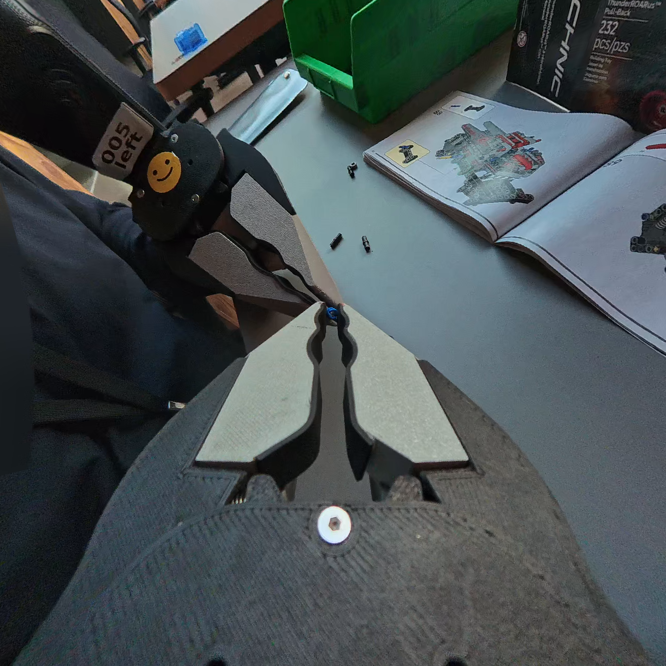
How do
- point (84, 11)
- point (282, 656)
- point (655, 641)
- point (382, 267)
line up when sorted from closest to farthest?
point (282, 656), point (655, 641), point (382, 267), point (84, 11)

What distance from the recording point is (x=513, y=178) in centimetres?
22.4

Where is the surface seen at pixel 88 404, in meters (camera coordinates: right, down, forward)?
(-0.157, 0.046, 0.180)

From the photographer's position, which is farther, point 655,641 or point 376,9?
point 376,9

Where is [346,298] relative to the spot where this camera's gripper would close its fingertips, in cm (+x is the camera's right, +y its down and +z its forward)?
(1.2, -1.7, 9.8)

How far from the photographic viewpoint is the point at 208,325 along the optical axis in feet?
0.974

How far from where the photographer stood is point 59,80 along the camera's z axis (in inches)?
4.48

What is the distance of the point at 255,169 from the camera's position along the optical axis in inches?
6.39

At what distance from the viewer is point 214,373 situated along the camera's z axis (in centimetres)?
26.4

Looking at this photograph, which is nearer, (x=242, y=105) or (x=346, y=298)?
(x=346, y=298)

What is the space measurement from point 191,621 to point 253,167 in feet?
0.611

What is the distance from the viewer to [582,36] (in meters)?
0.213

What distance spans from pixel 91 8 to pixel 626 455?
6.835 meters

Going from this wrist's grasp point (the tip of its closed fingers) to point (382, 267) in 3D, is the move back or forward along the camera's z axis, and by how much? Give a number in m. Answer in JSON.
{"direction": "forward", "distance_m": 0.098}

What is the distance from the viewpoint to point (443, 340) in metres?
0.201

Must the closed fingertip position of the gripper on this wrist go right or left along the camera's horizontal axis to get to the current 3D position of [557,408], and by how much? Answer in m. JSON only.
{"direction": "right", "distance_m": 0.128}

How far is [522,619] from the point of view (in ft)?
0.131

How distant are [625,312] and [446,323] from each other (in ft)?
0.323

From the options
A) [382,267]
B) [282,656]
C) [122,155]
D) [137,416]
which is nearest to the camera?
[282,656]

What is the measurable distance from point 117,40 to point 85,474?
622.7cm

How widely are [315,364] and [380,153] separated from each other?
1.001ft

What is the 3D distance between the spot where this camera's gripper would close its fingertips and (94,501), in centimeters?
18.1

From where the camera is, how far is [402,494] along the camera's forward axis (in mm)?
58

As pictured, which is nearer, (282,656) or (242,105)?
(282,656)

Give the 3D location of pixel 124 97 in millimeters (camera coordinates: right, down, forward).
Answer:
(-105, -119, 141)

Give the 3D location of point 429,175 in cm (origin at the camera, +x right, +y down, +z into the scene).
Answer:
(9.3, -15.1, 26.9)

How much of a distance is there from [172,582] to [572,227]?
257 millimetres
